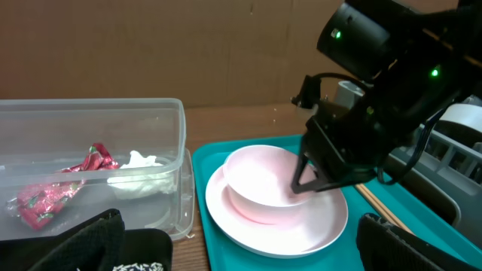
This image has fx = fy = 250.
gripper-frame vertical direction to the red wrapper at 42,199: down
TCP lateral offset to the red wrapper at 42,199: left: 8.3 in
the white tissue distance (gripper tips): 6.9 in
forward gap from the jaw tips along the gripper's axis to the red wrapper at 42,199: 5.1 in
